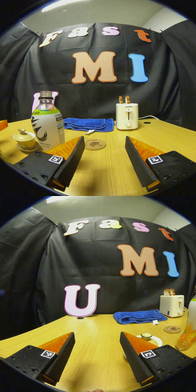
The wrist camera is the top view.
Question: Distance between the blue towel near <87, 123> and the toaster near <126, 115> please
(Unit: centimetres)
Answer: 27.4 centimetres

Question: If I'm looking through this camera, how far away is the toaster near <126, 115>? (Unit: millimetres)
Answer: 502 millimetres

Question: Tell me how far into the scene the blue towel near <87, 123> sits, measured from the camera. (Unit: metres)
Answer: 0.574 metres

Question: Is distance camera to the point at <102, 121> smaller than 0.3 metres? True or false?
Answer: false

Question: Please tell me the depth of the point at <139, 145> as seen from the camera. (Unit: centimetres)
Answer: 10.6 centimetres

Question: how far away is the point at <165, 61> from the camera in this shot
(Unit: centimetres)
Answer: 73.8 centimetres

